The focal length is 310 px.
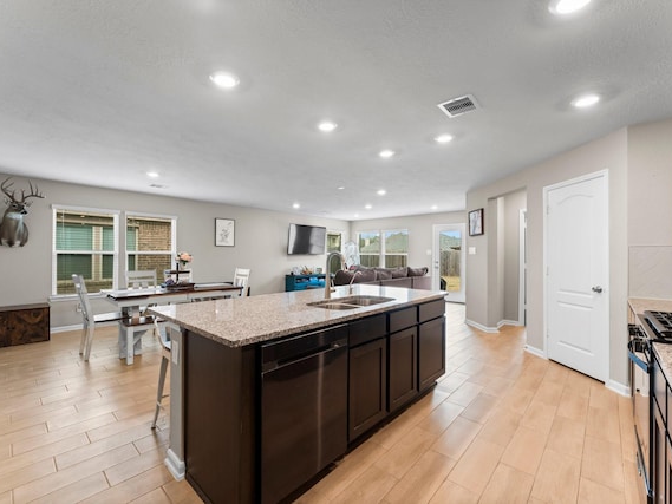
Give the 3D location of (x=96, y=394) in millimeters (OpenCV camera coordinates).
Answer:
(-2130, 1266, 2686)

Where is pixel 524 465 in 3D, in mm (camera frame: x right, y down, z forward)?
(1129, 1282, 1906)

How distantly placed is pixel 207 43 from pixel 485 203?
4.72 meters

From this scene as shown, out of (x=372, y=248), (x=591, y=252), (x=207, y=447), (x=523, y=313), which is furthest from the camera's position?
(x=372, y=248)

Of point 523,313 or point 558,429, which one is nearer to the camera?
point 558,429

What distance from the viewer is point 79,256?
500cm

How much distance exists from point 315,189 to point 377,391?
12.8 ft

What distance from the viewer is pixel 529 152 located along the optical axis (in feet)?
11.6

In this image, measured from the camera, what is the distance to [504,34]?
1.62m

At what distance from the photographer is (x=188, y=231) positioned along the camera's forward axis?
6320 millimetres

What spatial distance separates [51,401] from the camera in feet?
8.32

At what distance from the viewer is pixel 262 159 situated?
3.73m

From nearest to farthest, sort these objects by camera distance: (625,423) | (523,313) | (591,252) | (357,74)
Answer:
1. (357,74)
2. (625,423)
3. (591,252)
4. (523,313)

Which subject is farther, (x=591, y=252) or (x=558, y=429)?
(x=591, y=252)

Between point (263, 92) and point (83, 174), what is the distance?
3.71 metres

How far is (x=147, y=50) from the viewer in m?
1.71

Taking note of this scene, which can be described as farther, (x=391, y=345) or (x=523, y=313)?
(x=523, y=313)

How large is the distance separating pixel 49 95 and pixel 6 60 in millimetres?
403

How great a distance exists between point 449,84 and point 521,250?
431cm

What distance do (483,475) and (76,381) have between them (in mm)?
3551

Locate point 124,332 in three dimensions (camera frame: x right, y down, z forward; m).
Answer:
(-2.44, 0.93, 3.50)

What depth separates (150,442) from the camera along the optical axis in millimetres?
2048

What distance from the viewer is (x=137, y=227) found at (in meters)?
5.63
